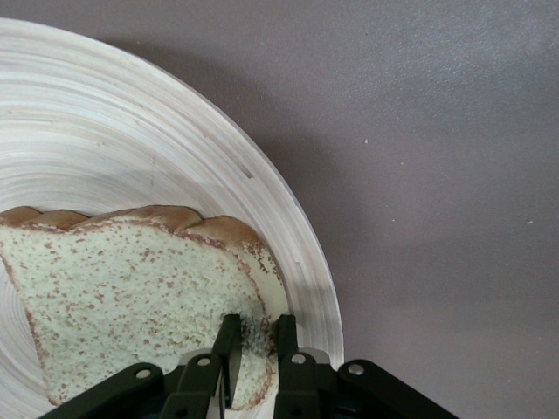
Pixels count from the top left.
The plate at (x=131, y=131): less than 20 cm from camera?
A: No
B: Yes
B
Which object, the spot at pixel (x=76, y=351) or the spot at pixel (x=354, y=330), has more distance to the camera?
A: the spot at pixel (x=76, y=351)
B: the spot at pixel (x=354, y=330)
B
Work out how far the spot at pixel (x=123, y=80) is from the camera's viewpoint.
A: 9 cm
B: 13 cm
B
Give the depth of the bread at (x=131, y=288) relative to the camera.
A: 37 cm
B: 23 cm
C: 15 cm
C
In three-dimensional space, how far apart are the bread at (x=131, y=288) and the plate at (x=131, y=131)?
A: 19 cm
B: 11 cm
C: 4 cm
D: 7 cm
D
